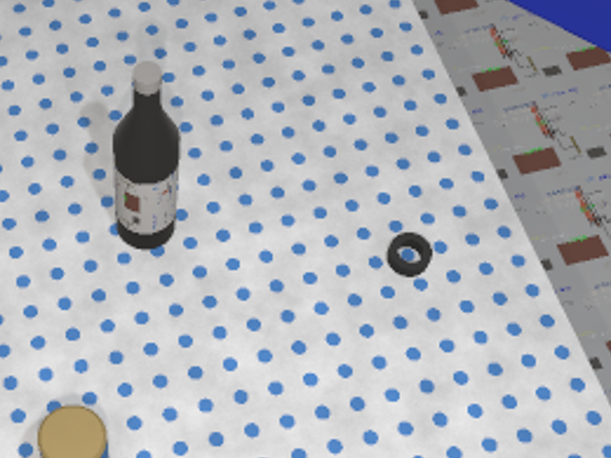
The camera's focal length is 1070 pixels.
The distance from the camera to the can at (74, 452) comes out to 108 centimeters.
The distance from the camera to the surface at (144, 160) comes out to 117 centimeters.
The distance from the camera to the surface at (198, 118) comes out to 145 centimeters.
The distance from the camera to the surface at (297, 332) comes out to 131 centimeters.
